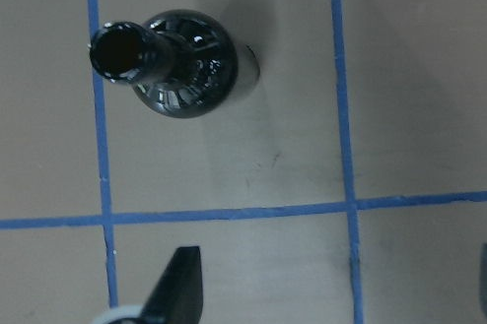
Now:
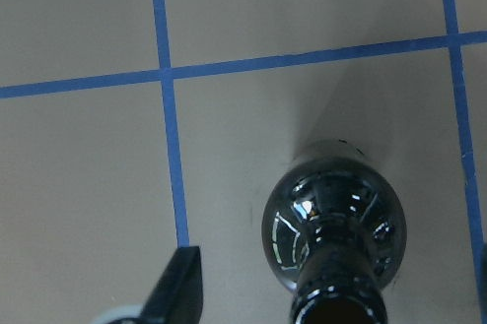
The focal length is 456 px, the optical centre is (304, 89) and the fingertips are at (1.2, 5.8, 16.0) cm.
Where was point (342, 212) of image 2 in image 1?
[184, 36]
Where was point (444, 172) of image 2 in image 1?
[320, 71]
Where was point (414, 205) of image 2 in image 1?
[293, 94]
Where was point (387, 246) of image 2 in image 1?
[215, 75]
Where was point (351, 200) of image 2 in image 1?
[194, 36]
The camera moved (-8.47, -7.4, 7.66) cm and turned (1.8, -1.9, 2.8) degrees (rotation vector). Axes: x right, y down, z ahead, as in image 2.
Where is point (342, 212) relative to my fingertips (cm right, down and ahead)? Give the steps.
Match in image 1: (184, 36)
Lens distortion: small
Without the rotation = (184, 36) rotated by (-1.8, 1.9, -2.8) degrees = (198, 56)
Shift in y = 56 - 212 = -156 px
Pixels from centre = 56 - 89 = -33 px
Depth = (focal length · move down - pixels from centre · move ahead) / shift = (456 · (-7.4) - (-33) · 7.66) / (-156) = (-3374.4 - (-252.78)) / (-156) = -3121.62 / (-156) = 20.0 cm
Right of the camera = (x - centre x) · depth / focal length = (342 - 304) · 20.0 / 456 = 1.7 cm
Down from the camera = (y - centre y) · depth / focal length = (212 - 89) · 20.0 / 456 = 5.4 cm
Offset = (right, down, depth) - fingertips = (1.7, 5.4, 20.0) - (1.2, 5.8, 16.0) = (0.5, -0.4, 4.0) cm
Between the fingers? no
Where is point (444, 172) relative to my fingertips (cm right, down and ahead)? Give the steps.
Match in image 1: (320, 71)
Lens distortion: small
Without the rotation = (320, 71) rotated by (-1.8, 1.9, -2.8) degrees = (335, 84)
Shift in x = 335 - 444 = -109 px
Pixels from centre = 335 - 304 = 31 px
Depth = (focal length · move right - pixels from centre · move ahead) / shift = (456 · (-8.47) - 31 · 7.66) / (-109) = (-3862.32 - 237.46) / (-109) = -4099.78 / (-109) = 37.6 cm
Right of the camera = (x - centre x) · depth / focal length = (444 - 304) · 37.6 / 456 = 11.5 cm
Down from the camera = (y - centre y) · depth / focal length = (172 - 89) · 37.6 / 456 = 6.8 cm
Offset = (right, down, depth) - fingertips = (11.5, 6.8, 37.6) - (1.2, 5.8, 16.0) = (10.3, 1.0, 21.6) cm
Between the fingers? no
